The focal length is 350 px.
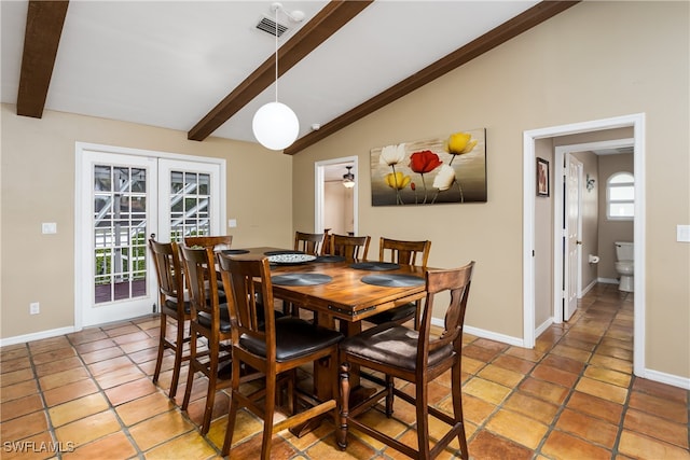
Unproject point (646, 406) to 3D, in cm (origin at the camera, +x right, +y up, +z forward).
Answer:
(194, -114, 224)

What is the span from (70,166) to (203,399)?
2867 millimetres

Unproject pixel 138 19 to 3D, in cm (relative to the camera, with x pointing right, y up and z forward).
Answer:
(-149, 152, 252)

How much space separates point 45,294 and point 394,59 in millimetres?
4195

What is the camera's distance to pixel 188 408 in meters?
2.23

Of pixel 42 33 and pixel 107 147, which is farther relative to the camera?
pixel 107 147

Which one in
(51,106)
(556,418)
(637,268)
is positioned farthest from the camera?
(51,106)

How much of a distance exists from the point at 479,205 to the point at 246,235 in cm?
320

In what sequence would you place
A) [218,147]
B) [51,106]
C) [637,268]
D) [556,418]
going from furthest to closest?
[218,147], [51,106], [637,268], [556,418]

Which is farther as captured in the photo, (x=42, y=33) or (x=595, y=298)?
(x=595, y=298)

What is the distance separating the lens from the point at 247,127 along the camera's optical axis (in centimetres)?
459

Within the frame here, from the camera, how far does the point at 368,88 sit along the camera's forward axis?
3943 mm

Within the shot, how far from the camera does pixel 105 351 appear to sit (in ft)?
10.3

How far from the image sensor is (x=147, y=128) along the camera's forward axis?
408cm

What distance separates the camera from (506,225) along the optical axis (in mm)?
3326

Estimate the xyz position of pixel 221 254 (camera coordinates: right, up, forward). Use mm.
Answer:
(-609, -122, 1719)

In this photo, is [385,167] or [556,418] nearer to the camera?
[556,418]

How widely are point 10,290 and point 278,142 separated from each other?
3.05 m

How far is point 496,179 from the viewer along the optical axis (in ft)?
11.1

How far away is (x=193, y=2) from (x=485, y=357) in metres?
3.57

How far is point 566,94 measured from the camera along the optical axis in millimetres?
2938

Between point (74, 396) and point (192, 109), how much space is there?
9.59ft

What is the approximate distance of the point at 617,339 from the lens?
3.37 meters
